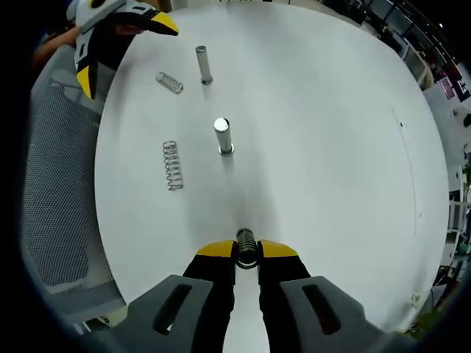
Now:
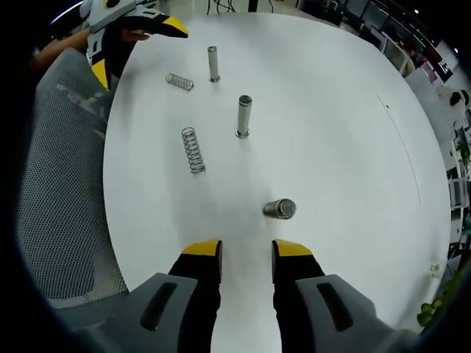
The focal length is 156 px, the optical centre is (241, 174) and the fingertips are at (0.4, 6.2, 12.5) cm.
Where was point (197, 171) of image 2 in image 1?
[175, 188]
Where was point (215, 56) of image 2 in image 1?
[205, 58]
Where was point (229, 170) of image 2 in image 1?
[207, 190]
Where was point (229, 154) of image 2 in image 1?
[211, 172]
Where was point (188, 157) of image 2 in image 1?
[167, 172]
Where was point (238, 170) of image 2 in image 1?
[217, 192]
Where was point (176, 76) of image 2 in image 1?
[166, 75]
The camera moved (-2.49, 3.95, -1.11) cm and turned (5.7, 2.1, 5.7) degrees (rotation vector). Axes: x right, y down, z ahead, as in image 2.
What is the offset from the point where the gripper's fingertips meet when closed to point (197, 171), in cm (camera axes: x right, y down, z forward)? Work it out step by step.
Same point in image 1: (175, 188)
Lens distortion: small
Corrected for the turn = (175, 188) rotated by (-5.7, -2.1, -5.7) degrees = (170, 211)
Disparity in y = 211 - 171 = 40 px
Pixels from centre = 211 - 174 = 37 px
Depth = (focal length * move down - pixels from centre * move ahead) / disparity = (156 * 3.95 - 37 * (-1.11)) / 40 = (616.2 - (-41.07)) / 40 = 657.27 / 40 = 16.4 cm
Right of the camera = (x - centre x) * depth / focal length = (197 - 241) * 16.4 / 156 = -4.6 cm
Down from the camera = (y - centre y) * depth / focal length = (171 - 174) * 16.4 / 156 = -0.3 cm
From the fingertips = (right, down, depth) - fingertips = (-4.6, -0.3, 16.4) - (0.4, 6.2, 12.5) = (-5.0, -6.5, 3.9) cm
If I closed now, would that point be between the fingertips? no
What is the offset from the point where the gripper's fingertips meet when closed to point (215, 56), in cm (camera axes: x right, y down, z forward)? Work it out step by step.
Same point in image 1: (205, 58)
Lens distortion: too large to triangulate
Depth by eye: about 16.0 cm
Right of the camera: about -3.4 cm
Down from the camera: about -15.4 cm
From the fingertips = (right, down, depth) - fingertips = (-3.4, -15.4, 16.0) - (0.4, 6.2, 12.5) = (-3.8, -21.6, 3.5) cm
If I closed now, would that point be between the fingertips? no
